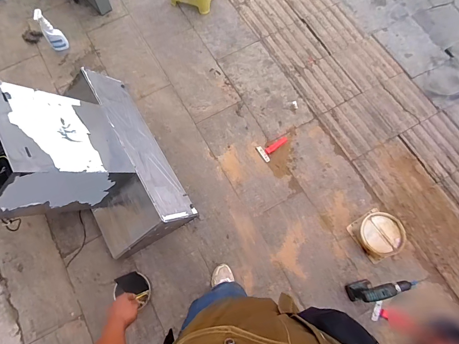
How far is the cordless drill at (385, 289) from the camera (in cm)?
120.8
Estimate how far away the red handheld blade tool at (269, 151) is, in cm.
149.3
